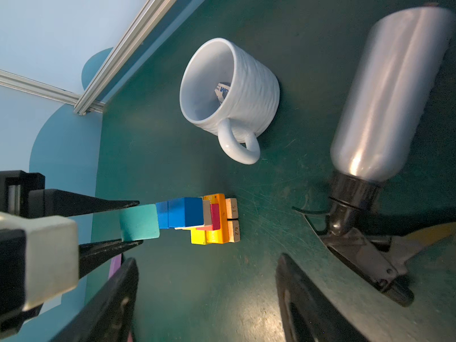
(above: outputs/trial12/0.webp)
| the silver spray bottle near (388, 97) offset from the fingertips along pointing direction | 74 millimeters. |
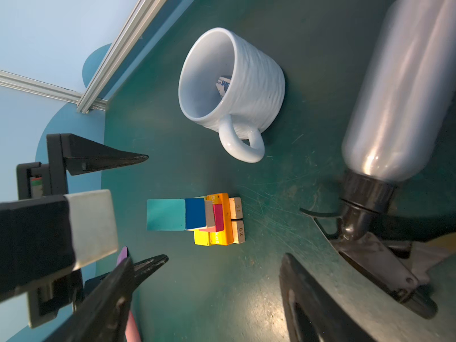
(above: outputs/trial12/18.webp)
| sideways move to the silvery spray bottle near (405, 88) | Right: 129 millimeters. |
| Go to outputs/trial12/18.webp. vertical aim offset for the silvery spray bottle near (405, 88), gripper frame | Up: 69 millimeters. |
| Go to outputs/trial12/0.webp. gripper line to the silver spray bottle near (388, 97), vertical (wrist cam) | Up: 61 millimeters. |
